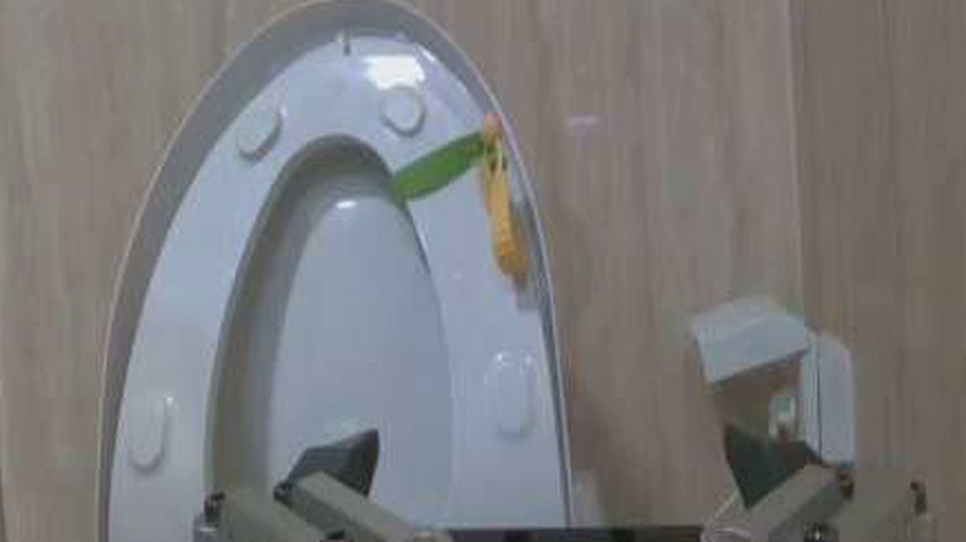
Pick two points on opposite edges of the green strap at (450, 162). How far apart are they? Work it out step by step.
Real span ≈ 8.2 cm
Edge pixels: (393, 191), (483, 146)
Span in pixels = √((483 − 393)² + (191 − 146)²) = 101 px
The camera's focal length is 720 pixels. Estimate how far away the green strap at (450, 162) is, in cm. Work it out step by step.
Distance = focal length × real span ÷ span in pixels = 720 × 8.2 ÷ 101 = 58.5 cm
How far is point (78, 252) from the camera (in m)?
0.928
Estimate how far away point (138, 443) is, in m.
0.579
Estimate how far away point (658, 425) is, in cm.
89.7
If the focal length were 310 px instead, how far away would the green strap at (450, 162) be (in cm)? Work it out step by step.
Distance = focal length × real span ÷ span in pixels = 310 × 8.2 ÷ 101 = 25.2 cm
